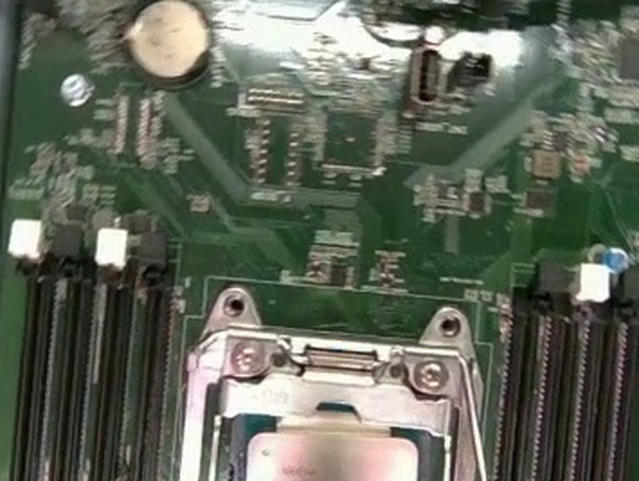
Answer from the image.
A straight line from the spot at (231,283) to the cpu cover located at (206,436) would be four centimetres long.
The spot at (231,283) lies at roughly eighteen centimetres from the camera.
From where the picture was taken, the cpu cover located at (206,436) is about eighteen centimetres away.
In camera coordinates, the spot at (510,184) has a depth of nineteen centimetres.
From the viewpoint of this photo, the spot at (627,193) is nineteen centimetres away.
